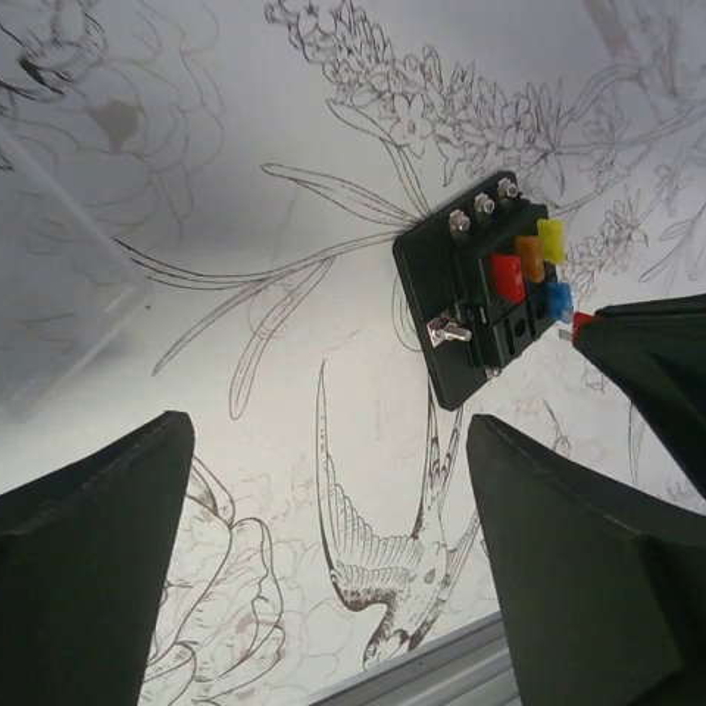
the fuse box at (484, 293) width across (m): 0.072
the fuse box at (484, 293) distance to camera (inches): 9.0
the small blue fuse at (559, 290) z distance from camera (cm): 24.9
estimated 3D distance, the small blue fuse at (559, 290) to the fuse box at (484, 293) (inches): 1.7
